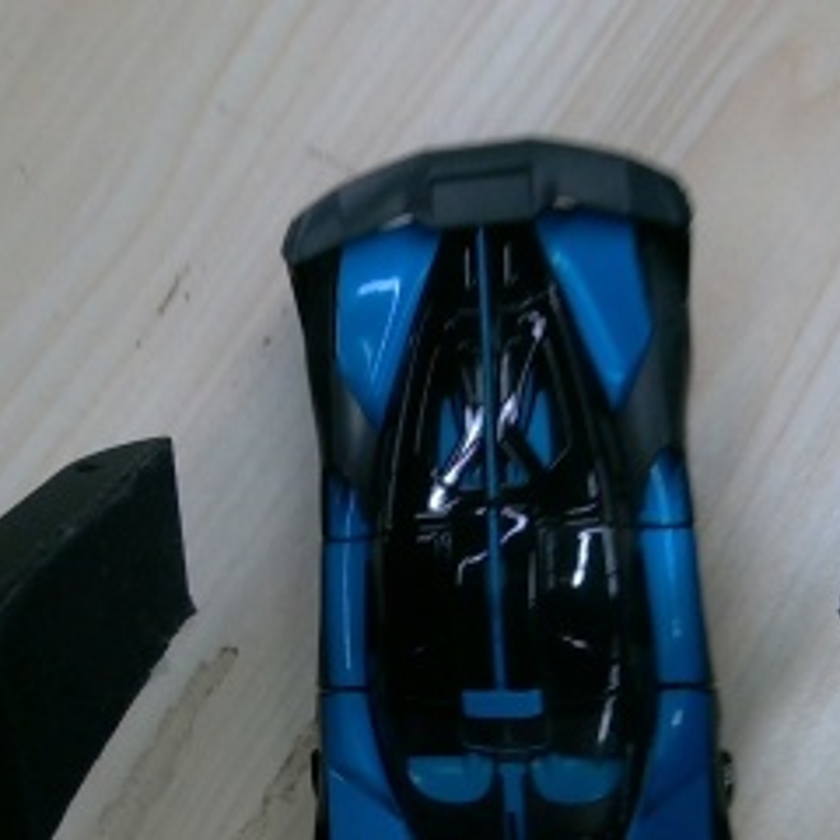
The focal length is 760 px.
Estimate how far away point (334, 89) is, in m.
0.175
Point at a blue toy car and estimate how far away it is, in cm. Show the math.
Location: (488, 264)
Endpoints: (324, 506), (688, 485)
Size in pixels = sqrt((688 - 324)^2 + (506 - 485)^2) = 365 px
Real size ≈ 5.6 cm
Distance = focal length * real size / size in pixels = 760 * 5.6 / 365 = 11.7 cm
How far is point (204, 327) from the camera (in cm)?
17.0
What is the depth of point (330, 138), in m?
0.173
